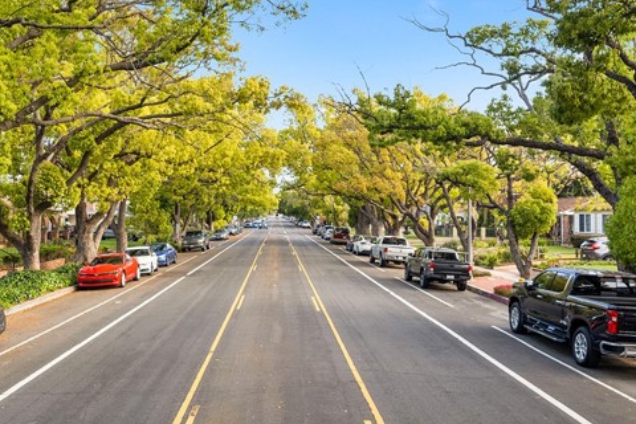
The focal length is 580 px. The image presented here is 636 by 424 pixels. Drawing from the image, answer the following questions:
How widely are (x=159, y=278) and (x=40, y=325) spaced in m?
12.0

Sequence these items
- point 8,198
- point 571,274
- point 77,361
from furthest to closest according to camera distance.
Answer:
point 8,198 → point 571,274 → point 77,361

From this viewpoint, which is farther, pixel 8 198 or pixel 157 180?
pixel 157 180

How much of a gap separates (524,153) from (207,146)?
1764 centimetres

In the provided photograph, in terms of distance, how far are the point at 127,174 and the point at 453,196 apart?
21.8m

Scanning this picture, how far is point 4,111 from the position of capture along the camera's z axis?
13.6 metres

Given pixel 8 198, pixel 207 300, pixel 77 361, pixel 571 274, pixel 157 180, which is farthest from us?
pixel 157 180

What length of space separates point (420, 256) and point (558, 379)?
15.2 meters

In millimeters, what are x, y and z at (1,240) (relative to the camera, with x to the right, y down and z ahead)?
(-26003, 2342, 45694)

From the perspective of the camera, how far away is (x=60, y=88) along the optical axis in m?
15.6

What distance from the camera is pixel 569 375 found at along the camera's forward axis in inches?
410

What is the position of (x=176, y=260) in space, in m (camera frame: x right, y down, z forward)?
(-9.73, 3.33, 39.06)

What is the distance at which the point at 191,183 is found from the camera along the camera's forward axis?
1561 inches

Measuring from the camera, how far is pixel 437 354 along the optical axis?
11601 mm

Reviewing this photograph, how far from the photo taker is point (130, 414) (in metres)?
7.50

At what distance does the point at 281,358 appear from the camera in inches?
423

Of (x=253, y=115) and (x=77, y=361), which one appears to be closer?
(x=77, y=361)

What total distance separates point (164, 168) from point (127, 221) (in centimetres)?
2786

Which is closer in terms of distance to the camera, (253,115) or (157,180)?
(157,180)

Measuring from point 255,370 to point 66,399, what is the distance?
10.1ft

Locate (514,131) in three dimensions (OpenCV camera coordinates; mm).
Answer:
(5900, -2412, 17872)

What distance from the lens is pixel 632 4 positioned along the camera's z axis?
10.8 metres

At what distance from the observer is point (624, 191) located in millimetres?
13805
